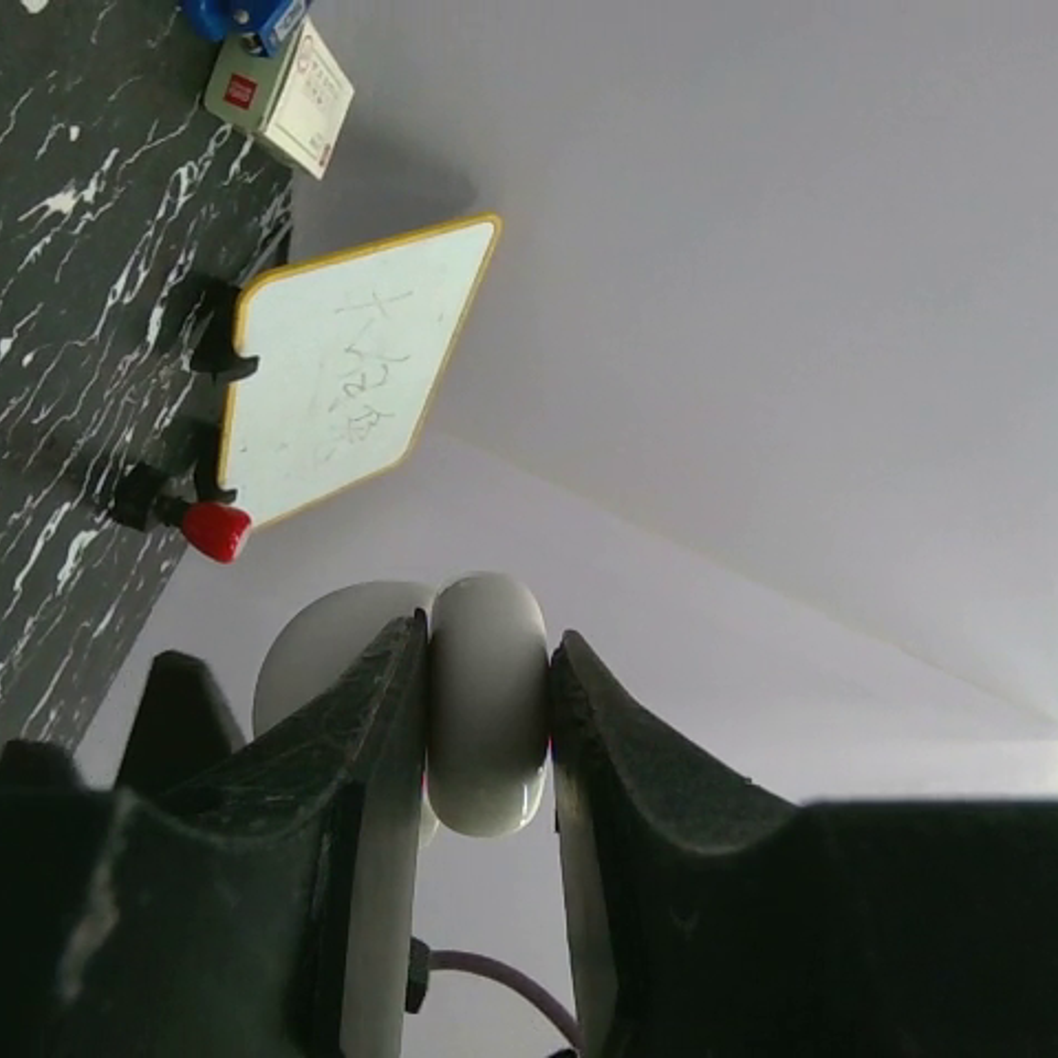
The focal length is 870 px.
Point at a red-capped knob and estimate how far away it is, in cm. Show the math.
Position in the image: (217, 527)
Opposite edges: (186, 514), (243, 542)
Apparent size = √((243 − 186)² + (542 − 514)²) = 64 px
Real size ≈ 4.0 cm
Depth = focal length × real size ÷ apparent size = 870 × 4.0 ÷ 64 = 54.4 cm
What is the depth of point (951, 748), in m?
0.898
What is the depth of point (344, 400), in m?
0.667
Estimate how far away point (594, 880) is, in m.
0.076
